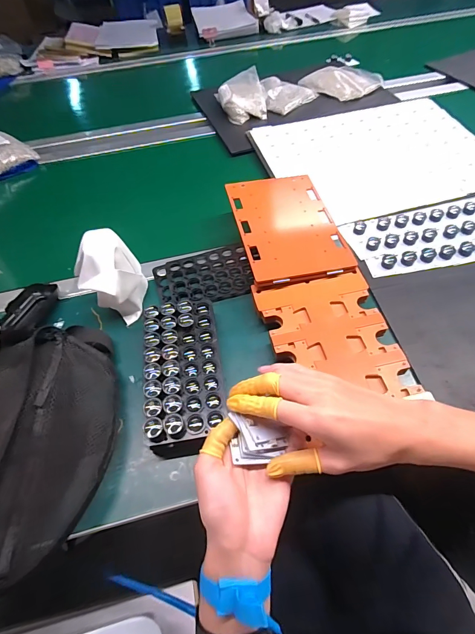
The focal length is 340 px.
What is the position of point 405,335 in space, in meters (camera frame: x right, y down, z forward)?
(0.239, 0.026, 0.491)

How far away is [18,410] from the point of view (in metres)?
0.424

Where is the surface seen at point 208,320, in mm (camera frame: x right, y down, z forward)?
(-41, 5, 490)

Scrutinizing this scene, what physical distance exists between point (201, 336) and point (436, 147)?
683 millimetres

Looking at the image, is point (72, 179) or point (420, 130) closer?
point (420, 130)

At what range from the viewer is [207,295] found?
0.550m

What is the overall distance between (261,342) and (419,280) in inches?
10.56

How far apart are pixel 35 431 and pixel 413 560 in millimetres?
504

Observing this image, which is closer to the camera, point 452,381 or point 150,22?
point 452,381

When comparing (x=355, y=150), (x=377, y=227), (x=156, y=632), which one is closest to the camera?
(x=156, y=632)

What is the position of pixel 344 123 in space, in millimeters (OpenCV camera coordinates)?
(257, -463, 813)

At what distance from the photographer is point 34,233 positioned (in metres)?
0.900

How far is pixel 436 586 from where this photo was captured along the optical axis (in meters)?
0.432

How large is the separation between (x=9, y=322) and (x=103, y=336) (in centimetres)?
14.1

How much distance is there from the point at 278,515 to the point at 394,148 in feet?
2.540

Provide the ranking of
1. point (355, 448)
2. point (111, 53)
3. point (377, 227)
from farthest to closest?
point (111, 53) > point (377, 227) > point (355, 448)

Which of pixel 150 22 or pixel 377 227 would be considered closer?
pixel 377 227

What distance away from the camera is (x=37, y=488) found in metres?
0.390

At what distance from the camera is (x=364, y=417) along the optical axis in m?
0.291

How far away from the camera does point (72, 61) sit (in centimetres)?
111.6

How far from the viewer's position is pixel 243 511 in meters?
0.287

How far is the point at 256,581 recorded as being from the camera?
272mm

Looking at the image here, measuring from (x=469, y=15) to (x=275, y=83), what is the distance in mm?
1164
